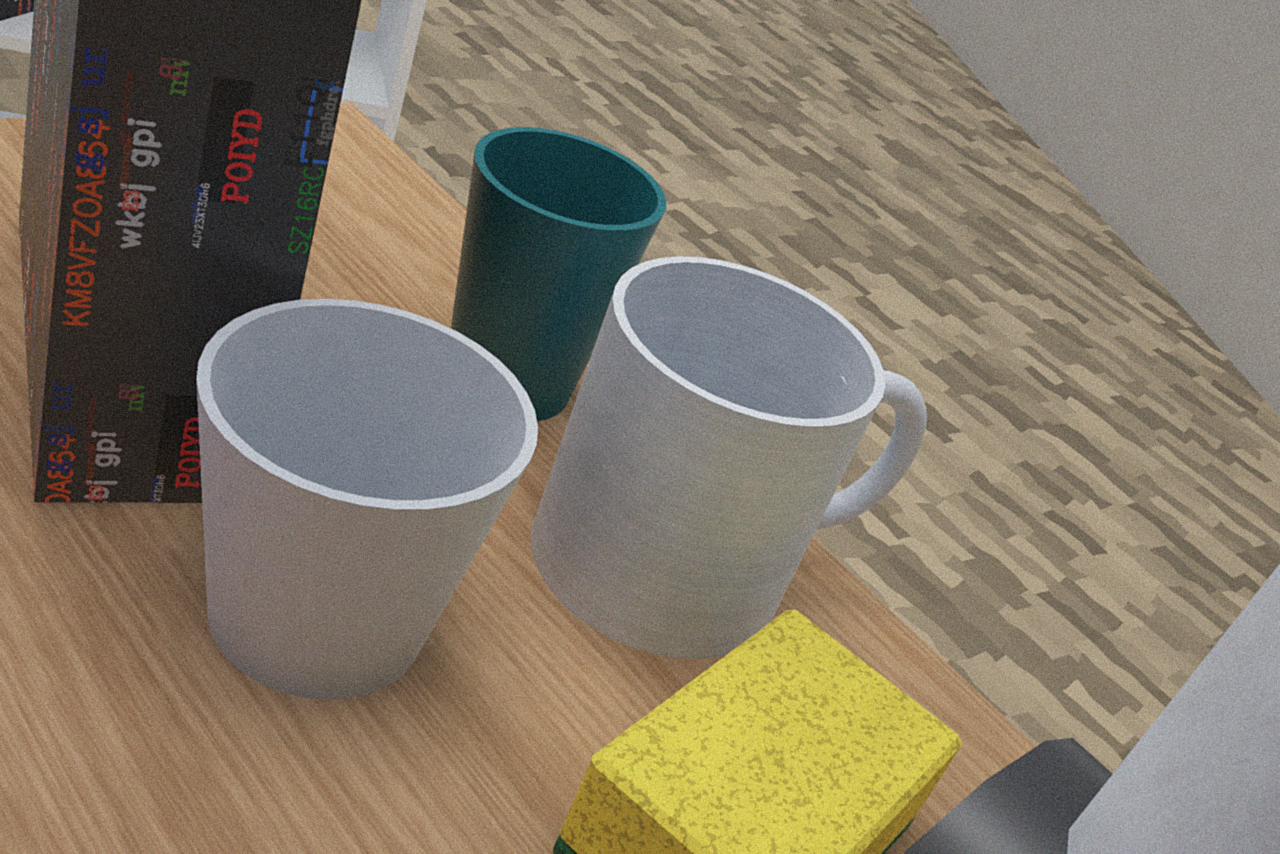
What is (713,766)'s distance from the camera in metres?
0.350

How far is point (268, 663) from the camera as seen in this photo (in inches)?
14.55

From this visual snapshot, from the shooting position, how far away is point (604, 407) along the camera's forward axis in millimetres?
406

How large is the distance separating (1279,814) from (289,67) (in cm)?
27.0

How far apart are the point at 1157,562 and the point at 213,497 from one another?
7.402ft

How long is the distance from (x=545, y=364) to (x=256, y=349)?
5.22 inches

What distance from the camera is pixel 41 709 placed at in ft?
1.147

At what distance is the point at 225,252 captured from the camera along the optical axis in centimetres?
37.2

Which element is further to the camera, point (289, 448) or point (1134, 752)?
point (289, 448)

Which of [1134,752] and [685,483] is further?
[685,483]

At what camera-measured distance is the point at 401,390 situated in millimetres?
398

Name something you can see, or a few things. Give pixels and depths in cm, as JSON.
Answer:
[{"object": "cup", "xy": [360, 430], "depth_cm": 40.4}, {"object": "sponge", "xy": [766, 759], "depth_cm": 35.7}]

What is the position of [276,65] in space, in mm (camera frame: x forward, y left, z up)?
(345, 87, 86)

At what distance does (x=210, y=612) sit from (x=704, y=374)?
0.570 feet

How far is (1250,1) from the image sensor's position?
10.452 ft

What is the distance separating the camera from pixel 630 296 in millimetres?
428

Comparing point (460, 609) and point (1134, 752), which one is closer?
point (1134, 752)

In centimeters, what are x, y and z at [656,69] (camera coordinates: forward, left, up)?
(345.7, -4.0, 85.7)
